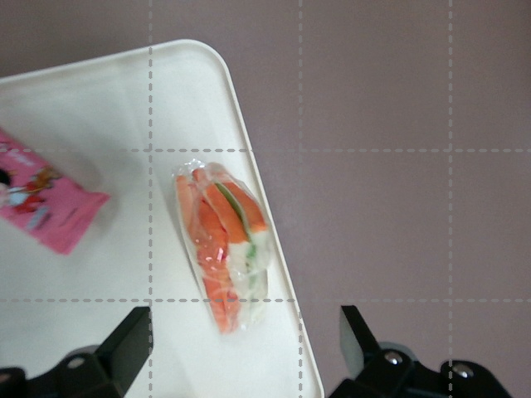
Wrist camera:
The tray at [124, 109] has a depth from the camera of 27 cm.
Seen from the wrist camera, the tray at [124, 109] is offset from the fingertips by 11 cm to the left.
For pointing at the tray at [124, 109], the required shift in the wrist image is up.
